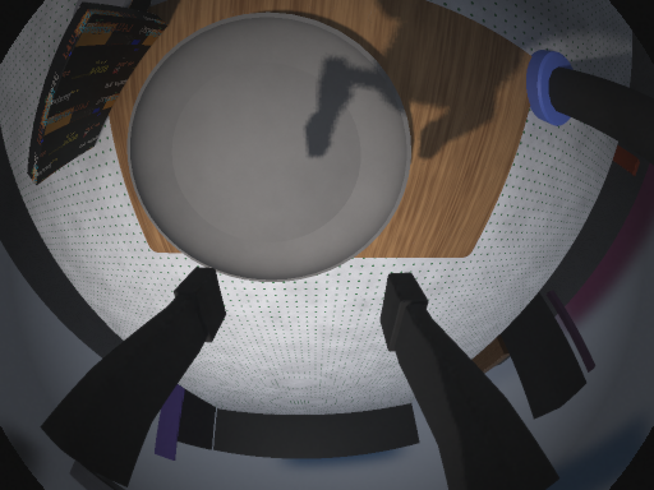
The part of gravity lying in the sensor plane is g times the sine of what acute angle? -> 40 deg
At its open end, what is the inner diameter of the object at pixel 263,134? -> 245 mm
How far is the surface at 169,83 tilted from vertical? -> 55 deg
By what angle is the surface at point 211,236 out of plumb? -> 64 deg
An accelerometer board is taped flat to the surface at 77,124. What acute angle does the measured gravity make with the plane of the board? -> 0 deg
